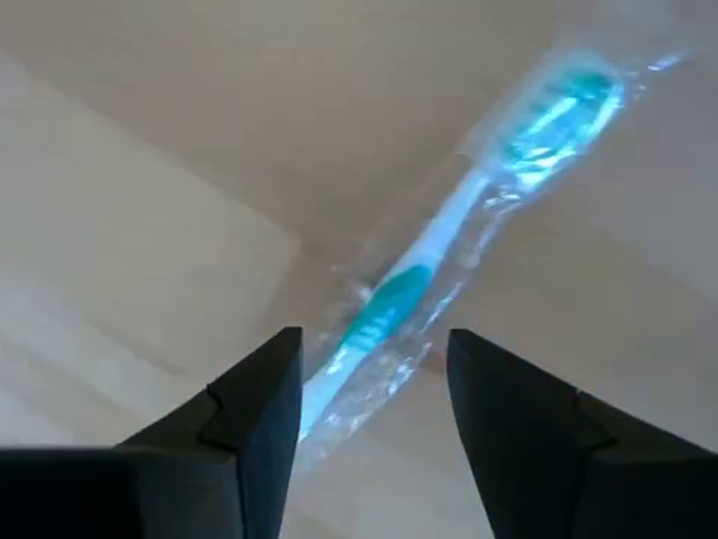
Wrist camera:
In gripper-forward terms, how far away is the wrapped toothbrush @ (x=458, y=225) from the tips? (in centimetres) Looks like 4.2 cm.
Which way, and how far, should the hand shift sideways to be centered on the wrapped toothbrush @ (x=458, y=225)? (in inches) Around 1.0 in right.
